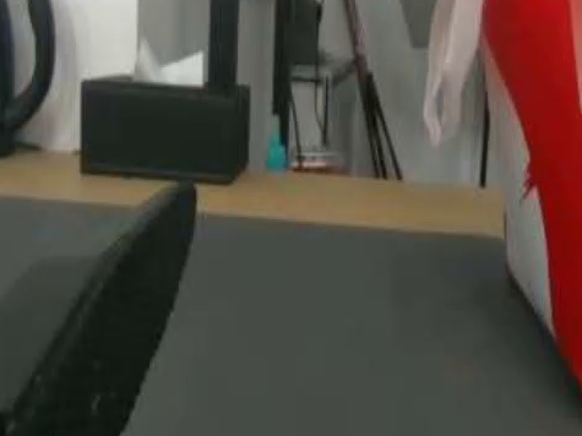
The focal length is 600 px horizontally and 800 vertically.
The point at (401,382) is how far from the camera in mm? 388
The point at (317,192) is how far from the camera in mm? 827
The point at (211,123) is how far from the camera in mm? 817
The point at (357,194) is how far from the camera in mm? 836
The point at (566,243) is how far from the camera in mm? 331
